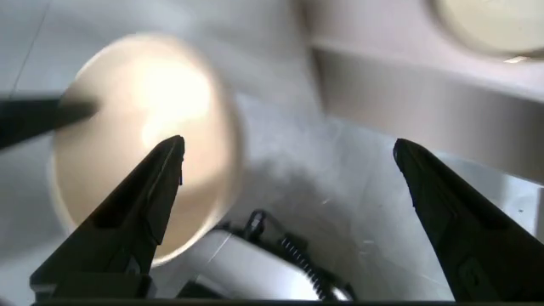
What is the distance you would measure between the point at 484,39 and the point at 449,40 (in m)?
0.026

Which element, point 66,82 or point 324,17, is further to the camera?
point 66,82

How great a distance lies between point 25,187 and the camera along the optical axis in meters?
0.540

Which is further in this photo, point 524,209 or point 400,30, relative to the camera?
point 524,209

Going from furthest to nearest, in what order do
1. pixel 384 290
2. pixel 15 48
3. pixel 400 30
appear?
pixel 384 290 → pixel 15 48 → pixel 400 30

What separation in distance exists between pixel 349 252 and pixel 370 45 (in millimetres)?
508

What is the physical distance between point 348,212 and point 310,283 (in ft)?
0.870

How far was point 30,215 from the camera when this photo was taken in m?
0.565

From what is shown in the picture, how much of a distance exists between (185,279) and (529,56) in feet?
1.796

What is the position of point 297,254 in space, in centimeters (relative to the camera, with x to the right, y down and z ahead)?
(4.3, 16.5, 44.8)

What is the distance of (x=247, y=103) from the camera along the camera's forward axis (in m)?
0.749

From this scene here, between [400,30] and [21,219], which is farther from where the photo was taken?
[21,219]

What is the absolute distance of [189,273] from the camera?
0.495 metres

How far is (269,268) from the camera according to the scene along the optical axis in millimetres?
445

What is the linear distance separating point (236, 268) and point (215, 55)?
336mm

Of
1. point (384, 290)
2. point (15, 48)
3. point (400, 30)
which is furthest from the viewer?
point (384, 290)

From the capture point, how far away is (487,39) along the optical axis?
0.230 m

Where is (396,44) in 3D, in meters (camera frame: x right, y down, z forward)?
(0.116, -0.099, 0.255)

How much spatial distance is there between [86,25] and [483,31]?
55.4cm

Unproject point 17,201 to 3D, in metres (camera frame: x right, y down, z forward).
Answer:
(-0.488, 0.096, 0.534)

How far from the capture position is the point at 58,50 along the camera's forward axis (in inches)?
19.52

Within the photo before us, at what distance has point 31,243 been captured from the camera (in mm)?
588

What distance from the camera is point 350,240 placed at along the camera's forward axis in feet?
2.096
